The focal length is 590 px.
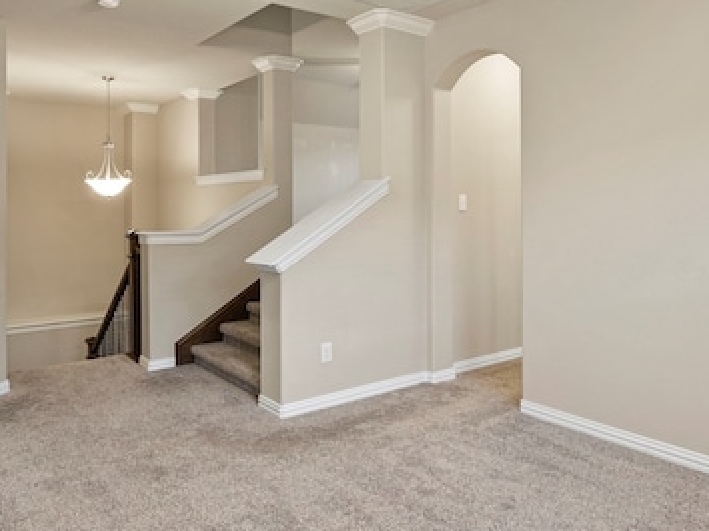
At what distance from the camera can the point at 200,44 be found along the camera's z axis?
4.73 metres

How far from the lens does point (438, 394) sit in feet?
13.1

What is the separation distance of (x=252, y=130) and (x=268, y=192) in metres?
1.22

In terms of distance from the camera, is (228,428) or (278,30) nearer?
(228,428)

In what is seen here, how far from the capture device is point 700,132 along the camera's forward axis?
272cm

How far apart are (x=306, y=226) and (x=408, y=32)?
1.54 meters

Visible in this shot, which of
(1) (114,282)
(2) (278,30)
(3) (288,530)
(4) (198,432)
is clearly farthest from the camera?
(1) (114,282)

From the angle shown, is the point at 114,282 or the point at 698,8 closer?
the point at 698,8

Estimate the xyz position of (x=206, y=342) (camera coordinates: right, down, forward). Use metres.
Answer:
(-1.20, 0.61, 4.91)

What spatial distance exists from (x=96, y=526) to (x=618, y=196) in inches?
112

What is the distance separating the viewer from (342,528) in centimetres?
239

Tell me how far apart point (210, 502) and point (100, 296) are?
5.74 metres

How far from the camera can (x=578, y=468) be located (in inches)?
114

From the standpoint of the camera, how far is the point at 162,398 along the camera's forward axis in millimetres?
3970

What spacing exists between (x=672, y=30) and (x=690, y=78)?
261mm

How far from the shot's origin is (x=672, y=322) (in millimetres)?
2911

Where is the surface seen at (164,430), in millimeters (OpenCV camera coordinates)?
(-1060, 911, 3421)

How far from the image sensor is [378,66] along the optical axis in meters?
3.89

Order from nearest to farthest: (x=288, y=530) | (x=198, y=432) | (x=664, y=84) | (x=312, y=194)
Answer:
(x=288, y=530) → (x=664, y=84) → (x=198, y=432) → (x=312, y=194)

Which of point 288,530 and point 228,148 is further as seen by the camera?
point 228,148

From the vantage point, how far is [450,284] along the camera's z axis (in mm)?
4271

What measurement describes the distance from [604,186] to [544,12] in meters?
1.09

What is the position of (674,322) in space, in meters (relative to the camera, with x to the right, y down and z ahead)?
(1.57, 0.27, 2.90)
